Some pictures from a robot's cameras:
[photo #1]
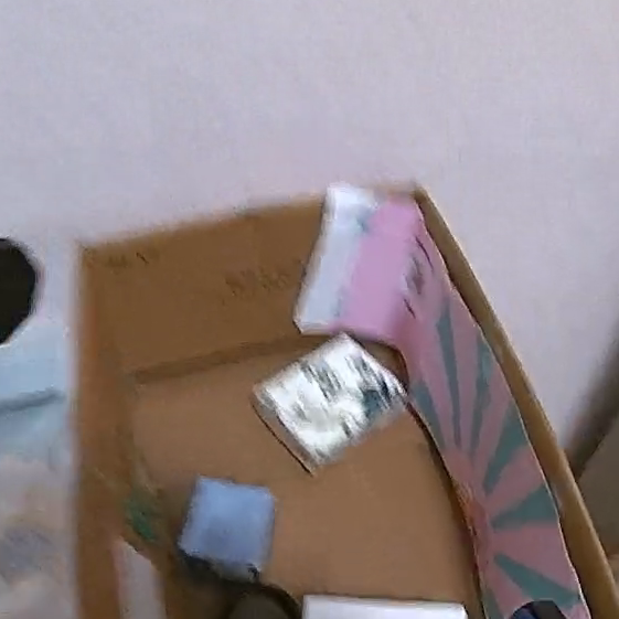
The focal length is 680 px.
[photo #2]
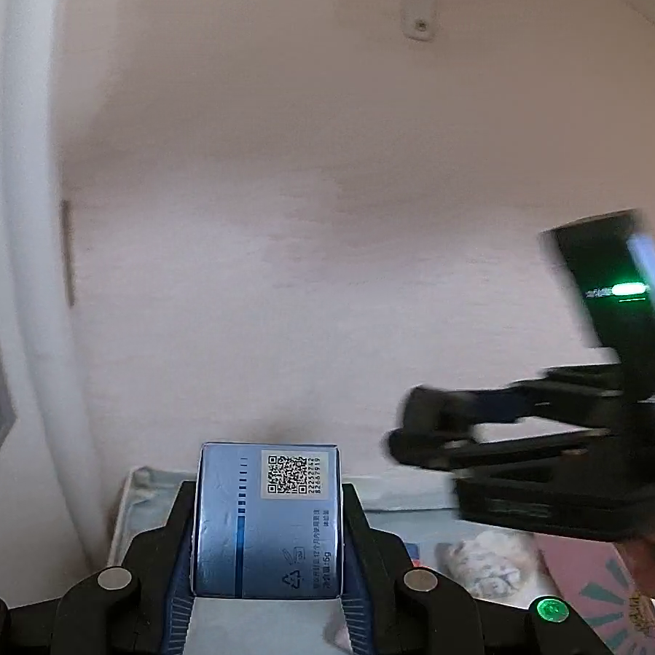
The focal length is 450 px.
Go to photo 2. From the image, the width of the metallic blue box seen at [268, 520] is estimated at 0.034 m.
